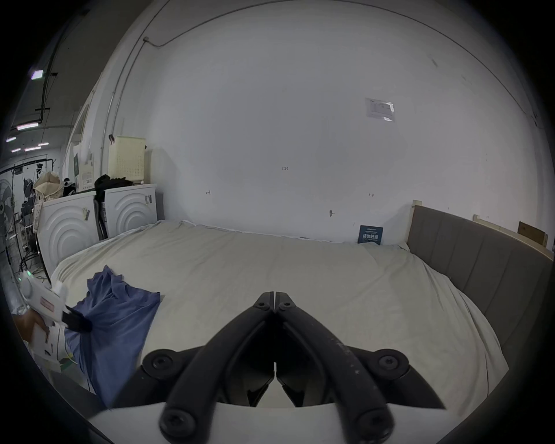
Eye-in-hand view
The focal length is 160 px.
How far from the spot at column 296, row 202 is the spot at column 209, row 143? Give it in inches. 35 inches
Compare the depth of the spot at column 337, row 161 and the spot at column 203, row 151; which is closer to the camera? The spot at column 337, row 161
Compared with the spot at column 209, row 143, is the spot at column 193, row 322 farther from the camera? No
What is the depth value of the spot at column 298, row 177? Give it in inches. 43 inches
